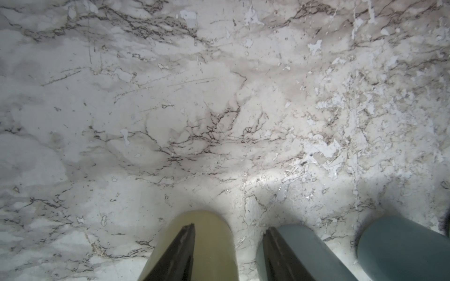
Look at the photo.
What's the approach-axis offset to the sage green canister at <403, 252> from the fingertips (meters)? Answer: 0.019 m
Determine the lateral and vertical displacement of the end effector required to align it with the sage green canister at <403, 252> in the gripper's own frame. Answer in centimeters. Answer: 15.4 cm right, 5.3 cm down
